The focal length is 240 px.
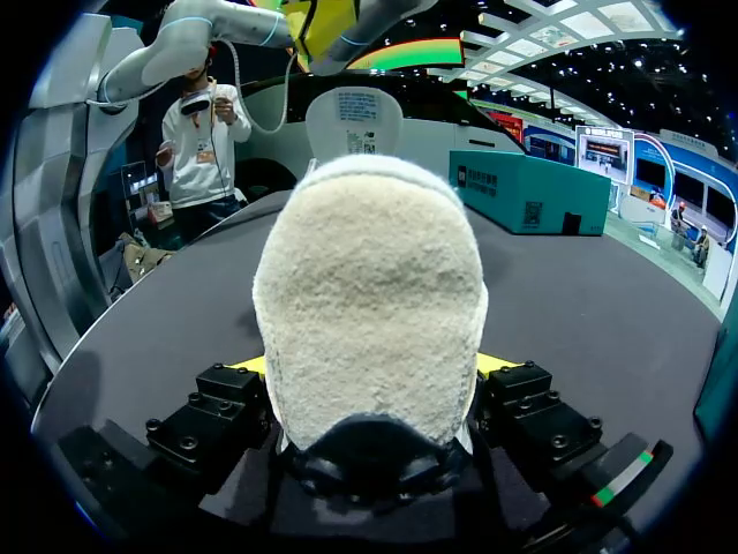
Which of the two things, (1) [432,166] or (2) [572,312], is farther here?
(1) [432,166]

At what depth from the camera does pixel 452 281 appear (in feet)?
0.20

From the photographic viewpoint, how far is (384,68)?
215.2cm

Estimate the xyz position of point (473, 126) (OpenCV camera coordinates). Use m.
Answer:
(1.112, -1.559, 2.263)

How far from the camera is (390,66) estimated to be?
2.14 m

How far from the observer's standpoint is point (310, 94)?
209.3 centimetres

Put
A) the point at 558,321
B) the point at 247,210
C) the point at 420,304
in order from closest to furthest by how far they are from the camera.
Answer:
the point at 420,304, the point at 558,321, the point at 247,210

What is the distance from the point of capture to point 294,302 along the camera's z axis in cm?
6.2

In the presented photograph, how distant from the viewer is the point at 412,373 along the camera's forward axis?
60 mm

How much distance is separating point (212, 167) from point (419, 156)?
2.03 metres

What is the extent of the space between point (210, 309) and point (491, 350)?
252mm

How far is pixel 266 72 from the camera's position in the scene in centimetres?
206.3

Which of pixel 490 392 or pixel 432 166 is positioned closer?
pixel 490 392

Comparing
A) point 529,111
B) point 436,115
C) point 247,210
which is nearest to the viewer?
point 247,210

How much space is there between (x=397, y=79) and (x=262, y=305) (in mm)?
2862

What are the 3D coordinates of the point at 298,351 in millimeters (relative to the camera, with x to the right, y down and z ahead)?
(-21, 23, 62)

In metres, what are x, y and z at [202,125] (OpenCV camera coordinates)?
(-0.864, -0.706, 0.853)

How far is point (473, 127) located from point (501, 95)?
6.622 feet

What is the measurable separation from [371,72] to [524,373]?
9.454 feet

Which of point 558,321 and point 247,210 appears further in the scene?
point 247,210

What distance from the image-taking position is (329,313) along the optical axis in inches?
2.42

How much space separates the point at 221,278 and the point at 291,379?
0.846 ft

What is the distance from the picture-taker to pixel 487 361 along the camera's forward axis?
0.299 ft
